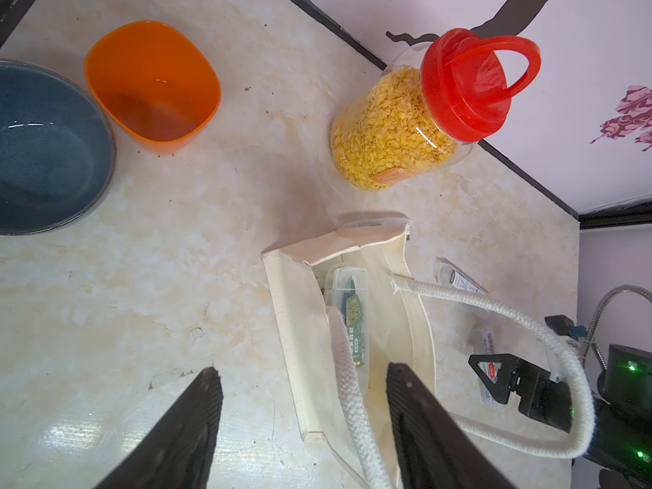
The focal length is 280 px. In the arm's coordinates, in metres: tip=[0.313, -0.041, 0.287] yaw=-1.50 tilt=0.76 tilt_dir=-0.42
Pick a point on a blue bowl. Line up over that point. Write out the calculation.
Blue bowl: at (3, 138)
Going straight down, the gripper lands at: (207, 312)
Gap right in the image ~ -0.202 m
Gap up in the image ~ 0.164 m
Image right, in the arm's axes = (cos(yaw), sin(yaw)) = (cos(-1.50), sin(-1.50)) = (0.071, -0.997)
Image up, in the arm's axes = (-sin(yaw), cos(yaw)) = (0.997, 0.071)
Move = gap right * image right + gap up * image up = -0.202 * (0.071, -0.997) + 0.164 * (0.997, 0.071) = (0.149, 0.213) m
Target = tip + move = (0.313, -0.041) + (0.149, 0.213) = (0.462, 0.172) m
Distance to move = sqrt(0.149**2 + 0.213**2) = 0.260 m
Lined up already (within 0.02 m)? 0.260 >= 0.02, so no
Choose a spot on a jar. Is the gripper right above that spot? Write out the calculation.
Jar: at (437, 101)
Going straight down, the gripper lands at: (207, 312)
Gap right in the image ~ 0.186 m
Gap up in the image ~ 0.196 m
Image right, in the arm's axes = (cos(yaw), sin(yaw)) = (cos(-1.50), sin(-1.50)) = (0.071, -0.997)
Image up, in the arm's axes = (-sin(yaw), cos(yaw)) = (0.997, 0.071)
Move = gap right * image right + gap up * image up = 0.186 * (0.071, -0.997) + 0.196 * (0.997, 0.071) = (0.209, -0.172) m
Target = tip + move = (0.313, -0.041) + (0.209, -0.172) = (0.522, -0.213) m
Distance to move = sqrt(0.209**2 + (-0.172)**2) = 0.271 m
Lined up (within 0.02 m)? 0.271 >= 0.02, so no
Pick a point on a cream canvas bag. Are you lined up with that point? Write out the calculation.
Cream canvas bag: at (401, 334)
Going straight down, the gripper lands at: (207, 312)
Gap right in the image ~ 0.205 m
Gap up in the image ~ -0.024 m
Image right, in the arm's axes = (cos(yaw), sin(yaw)) = (cos(-1.50), sin(-1.50)) = (0.071, -0.997)
Image up, in the arm's axes = (-sin(yaw), cos(yaw)) = (0.997, 0.071)
Move = gap right * image right + gap up * image up = 0.205 * (0.071, -0.997) + (-0.024) * (0.997, 0.071) = (-0.009, -0.206) m
Target = tip + move = (0.313, -0.041) + (-0.009, -0.206) = (0.304, -0.247) m
Distance to move = sqrt((-0.009)**2 + (-0.206)**2) = 0.206 m
Lined up (within 0.02 m)? 0.206 >= 0.02, so no
